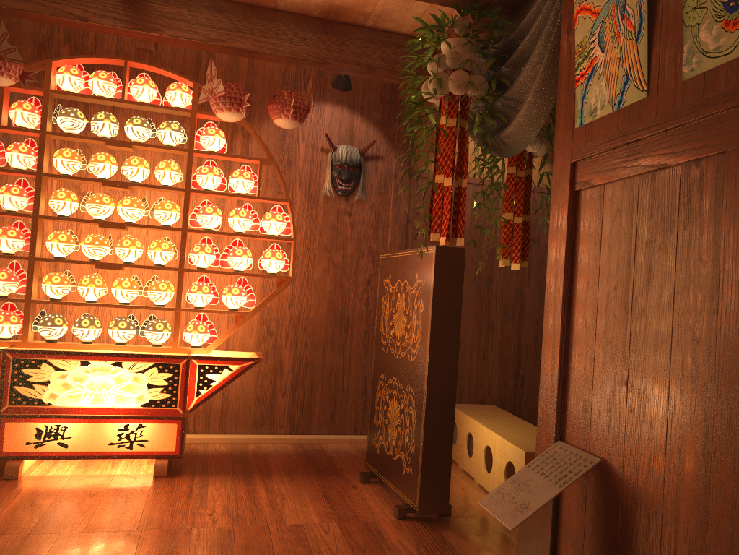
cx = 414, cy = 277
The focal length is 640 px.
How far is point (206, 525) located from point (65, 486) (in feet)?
2.88

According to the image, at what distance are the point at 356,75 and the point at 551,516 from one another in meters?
2.73

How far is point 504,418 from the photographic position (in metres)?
3.82

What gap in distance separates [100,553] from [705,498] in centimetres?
207

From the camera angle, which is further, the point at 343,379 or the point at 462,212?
the point at 343,379

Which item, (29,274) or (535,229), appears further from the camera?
(535,229)

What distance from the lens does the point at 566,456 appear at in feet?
6.70

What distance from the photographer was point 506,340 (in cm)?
478

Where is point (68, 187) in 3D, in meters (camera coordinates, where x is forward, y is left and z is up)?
(3.92, 2.12, 0.55)

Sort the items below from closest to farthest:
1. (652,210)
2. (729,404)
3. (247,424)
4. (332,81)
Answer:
(729,404) → (652,210) → (332,81) → (247,424)

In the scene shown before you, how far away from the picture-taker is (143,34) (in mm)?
3327

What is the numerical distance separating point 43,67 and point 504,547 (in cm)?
331

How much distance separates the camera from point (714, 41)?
1568 millimetres

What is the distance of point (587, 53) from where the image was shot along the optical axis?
2.11m

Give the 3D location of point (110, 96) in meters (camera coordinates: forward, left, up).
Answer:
(3.53, 1.68, 1.00)

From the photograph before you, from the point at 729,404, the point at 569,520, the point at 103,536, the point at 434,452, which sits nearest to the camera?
the point at 729,404

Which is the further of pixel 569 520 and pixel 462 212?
pixel 462 212

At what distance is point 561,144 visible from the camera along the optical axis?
7.41 ft

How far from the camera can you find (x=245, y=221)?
3.61 metres

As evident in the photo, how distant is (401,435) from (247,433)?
1557 millimetres

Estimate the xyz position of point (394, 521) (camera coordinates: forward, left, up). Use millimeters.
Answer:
(2871, 89, -1096)

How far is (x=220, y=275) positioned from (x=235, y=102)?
128cm

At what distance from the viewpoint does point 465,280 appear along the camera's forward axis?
4.68 meters
